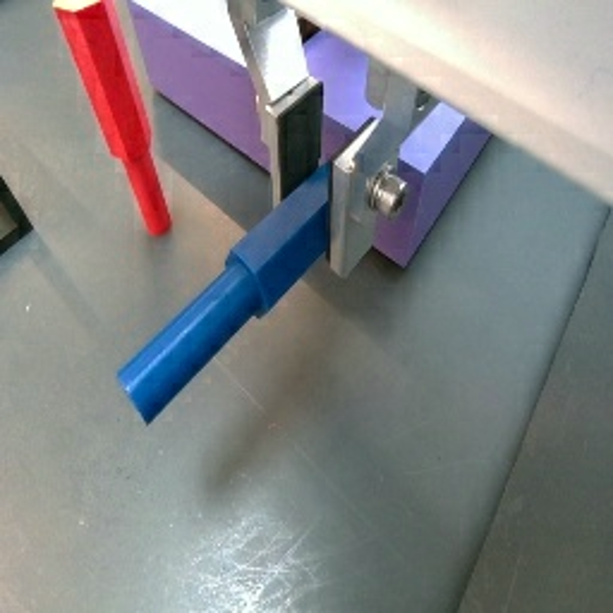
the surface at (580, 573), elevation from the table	32 mm
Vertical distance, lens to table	164 mm
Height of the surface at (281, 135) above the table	79 mm
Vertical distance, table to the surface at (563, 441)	20 mm
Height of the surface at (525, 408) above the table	0 mm
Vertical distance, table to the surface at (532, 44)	134 mm
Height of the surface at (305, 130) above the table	75 mm
